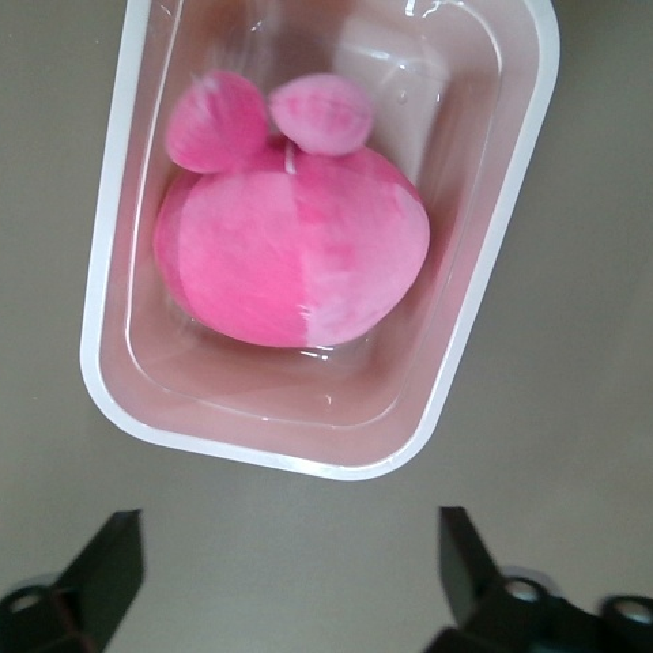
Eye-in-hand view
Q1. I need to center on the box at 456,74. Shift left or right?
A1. right

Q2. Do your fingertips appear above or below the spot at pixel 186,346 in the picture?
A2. below

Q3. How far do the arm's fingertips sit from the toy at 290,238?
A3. 167 mm

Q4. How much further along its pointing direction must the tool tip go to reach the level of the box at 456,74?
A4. 262 mm

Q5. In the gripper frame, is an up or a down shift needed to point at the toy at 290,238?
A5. up

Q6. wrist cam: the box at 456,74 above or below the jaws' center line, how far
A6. up by 225 mm

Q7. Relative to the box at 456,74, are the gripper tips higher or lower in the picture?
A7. lower

